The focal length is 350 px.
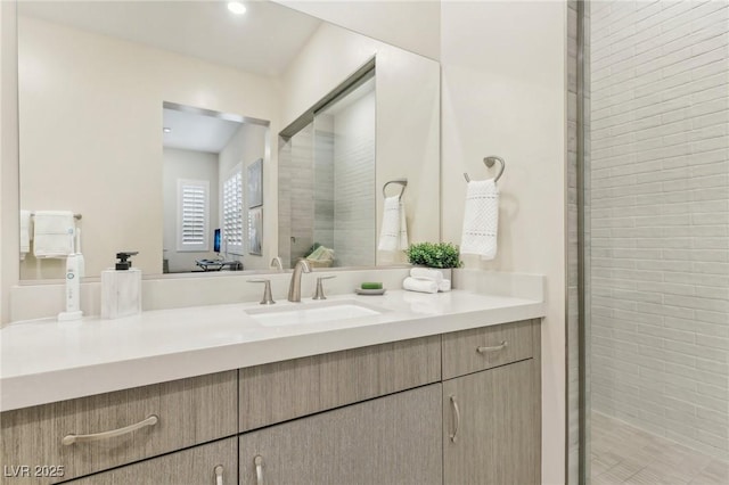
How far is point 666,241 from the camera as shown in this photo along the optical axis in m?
1.39

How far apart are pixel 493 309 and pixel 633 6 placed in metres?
1.40

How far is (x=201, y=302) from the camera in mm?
1224

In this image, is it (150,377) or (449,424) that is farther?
(449,424)

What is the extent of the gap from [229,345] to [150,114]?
89 centimetres

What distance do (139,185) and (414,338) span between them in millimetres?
1016

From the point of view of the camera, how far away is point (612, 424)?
1.36 meters

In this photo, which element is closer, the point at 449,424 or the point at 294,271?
the point at 449,424

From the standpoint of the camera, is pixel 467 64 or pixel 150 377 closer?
pixel 150 377

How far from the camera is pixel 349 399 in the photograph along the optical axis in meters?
0.89

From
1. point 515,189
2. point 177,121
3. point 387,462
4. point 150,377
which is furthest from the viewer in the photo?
point 515,189

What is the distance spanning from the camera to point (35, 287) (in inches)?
39.3

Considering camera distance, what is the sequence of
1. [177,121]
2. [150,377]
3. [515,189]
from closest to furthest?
[150,377] < [177,121] < [515,189]

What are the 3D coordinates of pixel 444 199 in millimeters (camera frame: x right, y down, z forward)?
(422, -224, 1841)

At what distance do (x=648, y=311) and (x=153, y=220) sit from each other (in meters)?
1.93

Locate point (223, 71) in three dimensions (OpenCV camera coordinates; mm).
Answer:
(-526, -641, 1311)

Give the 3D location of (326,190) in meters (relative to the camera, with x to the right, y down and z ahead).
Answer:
(-0.18, -0.24, 1.61)

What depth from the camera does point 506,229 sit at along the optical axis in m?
1.51

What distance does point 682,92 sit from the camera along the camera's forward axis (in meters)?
1.36

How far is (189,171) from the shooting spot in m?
1.24

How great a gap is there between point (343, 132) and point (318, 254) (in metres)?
0.60

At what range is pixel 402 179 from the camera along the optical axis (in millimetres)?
1814

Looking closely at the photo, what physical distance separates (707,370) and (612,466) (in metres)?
0.52
